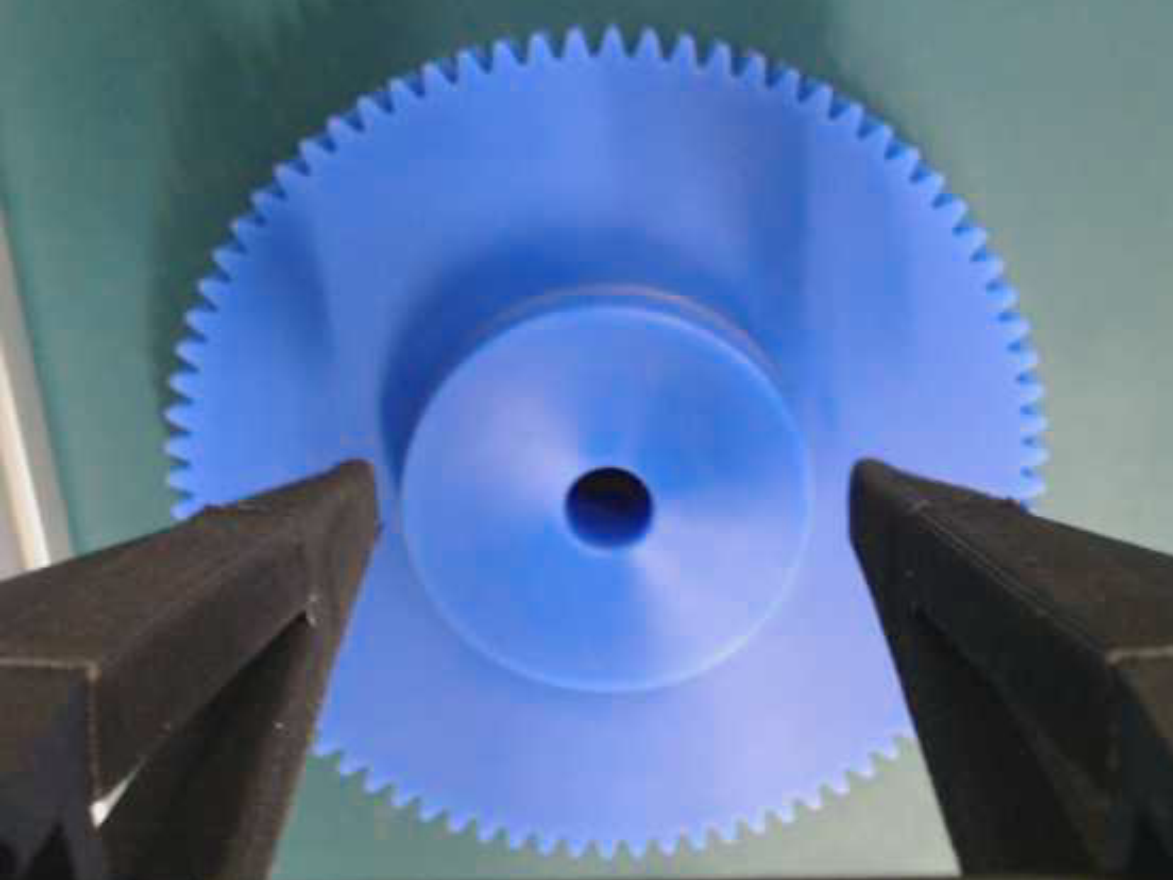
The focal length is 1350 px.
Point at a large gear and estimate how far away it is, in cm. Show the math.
Pixel: (606, 262)
Opposite edges: (396, 795), (788, 72)
Span in the image = √((788 - 396)² + (795 - 72)²) = 822 px
Actual span ≈ 12.2 cm
Distance = focal length · actual span / span in the image = 1350 · 12.2 / 822 = 20.0 cm
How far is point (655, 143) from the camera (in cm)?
18.2
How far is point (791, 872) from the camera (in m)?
0.231
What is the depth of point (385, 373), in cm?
19.0
